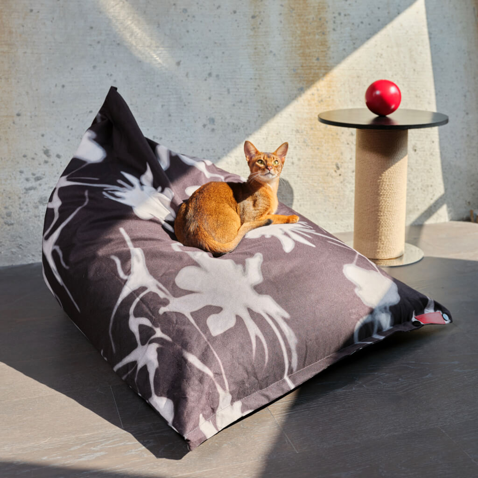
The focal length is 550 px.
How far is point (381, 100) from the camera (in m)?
2.879
